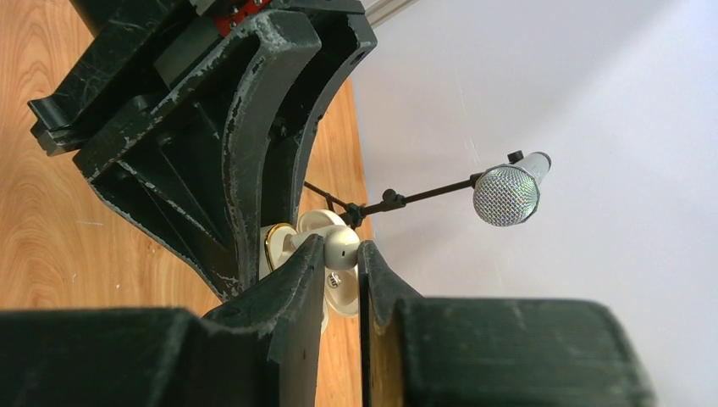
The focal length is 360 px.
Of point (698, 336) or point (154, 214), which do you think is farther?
point (698, 336)

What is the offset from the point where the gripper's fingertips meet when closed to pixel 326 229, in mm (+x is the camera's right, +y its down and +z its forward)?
(-6, -6, 3)

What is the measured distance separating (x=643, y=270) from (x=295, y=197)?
53.5cm

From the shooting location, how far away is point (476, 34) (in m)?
0.646

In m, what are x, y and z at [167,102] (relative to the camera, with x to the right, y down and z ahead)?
(-0.052, -0.028, 0.101)

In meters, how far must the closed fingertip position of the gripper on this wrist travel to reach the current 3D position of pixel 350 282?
0.016

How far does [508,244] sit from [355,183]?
31.1 cm

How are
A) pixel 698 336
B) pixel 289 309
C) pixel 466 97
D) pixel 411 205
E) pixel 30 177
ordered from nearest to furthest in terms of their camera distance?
pixel 289 309 < pixel 30 177 < pixel 698 336 < pixel 466 97 < pixel 411 205

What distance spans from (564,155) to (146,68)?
0.585 meters

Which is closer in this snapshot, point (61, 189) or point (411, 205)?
point (61, 189)

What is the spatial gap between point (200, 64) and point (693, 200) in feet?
1.962

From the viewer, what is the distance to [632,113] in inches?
19.75

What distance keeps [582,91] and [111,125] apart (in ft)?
2.012

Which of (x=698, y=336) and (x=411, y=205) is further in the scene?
(x=411, y=205)

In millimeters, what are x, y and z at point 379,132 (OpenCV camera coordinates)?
(51, -144, 763)

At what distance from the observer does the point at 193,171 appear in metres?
0.128

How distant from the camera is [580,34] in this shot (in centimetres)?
54.5

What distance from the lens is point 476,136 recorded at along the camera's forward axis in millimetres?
636

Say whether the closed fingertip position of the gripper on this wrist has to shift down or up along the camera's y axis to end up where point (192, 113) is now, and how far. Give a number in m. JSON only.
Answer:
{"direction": "up", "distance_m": 0.045}

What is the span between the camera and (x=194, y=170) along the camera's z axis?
5.04 inches

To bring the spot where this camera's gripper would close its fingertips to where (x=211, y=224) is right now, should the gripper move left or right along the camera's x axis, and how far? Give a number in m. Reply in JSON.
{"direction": "left", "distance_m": 0.049}

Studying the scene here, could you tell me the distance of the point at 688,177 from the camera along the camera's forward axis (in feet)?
1.519

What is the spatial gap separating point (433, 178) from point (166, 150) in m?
0.592

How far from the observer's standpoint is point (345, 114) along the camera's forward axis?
2.530ft

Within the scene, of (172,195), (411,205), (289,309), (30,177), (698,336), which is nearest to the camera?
(289,309)

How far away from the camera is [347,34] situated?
0.399 feet

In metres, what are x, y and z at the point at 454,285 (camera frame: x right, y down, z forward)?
(0.175, 0.148, 0.642)
